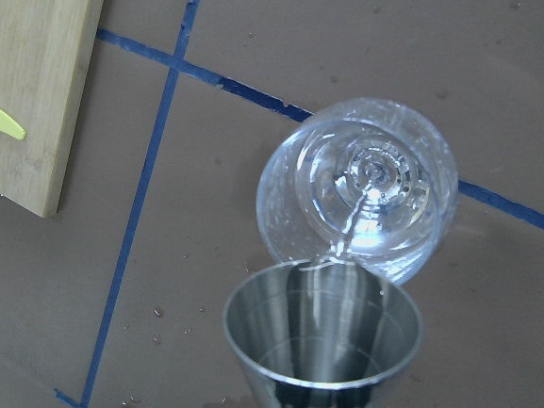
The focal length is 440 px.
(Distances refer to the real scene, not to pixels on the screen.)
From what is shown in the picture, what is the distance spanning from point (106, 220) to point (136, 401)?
0.658 ft

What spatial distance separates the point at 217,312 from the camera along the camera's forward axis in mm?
411

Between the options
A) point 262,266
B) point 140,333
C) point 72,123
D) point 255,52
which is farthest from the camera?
point 140,333

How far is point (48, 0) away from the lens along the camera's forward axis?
0.384 meters

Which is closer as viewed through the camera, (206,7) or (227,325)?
(227,325)

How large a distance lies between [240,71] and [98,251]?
233 millimetres

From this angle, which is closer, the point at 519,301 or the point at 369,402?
the point at 369,402

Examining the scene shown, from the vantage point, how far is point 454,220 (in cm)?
32.2

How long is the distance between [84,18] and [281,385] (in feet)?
1.150

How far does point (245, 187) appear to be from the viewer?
0.375m

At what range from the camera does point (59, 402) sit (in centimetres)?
51.1

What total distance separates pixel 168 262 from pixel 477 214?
0.272 metres

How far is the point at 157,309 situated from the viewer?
43.4cm

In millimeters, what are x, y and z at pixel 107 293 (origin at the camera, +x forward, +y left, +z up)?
(452, 168, -92)

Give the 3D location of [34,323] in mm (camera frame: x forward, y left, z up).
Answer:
(498, 268, -135)

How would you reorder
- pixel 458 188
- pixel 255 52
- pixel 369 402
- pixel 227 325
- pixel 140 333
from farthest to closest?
pixel 140 333
pixel 255 52
pixel 458 188
pixel 227 325
pixel 369 402

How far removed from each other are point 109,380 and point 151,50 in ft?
1.130

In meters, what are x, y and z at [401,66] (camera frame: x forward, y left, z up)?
(0.314, -0.093, 0.099)

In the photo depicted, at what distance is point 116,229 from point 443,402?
332mm

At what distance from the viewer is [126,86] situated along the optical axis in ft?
1.293

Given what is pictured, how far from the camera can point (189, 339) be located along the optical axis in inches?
16.88

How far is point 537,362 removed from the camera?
322 mm

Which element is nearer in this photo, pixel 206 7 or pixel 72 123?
pixel 206 7
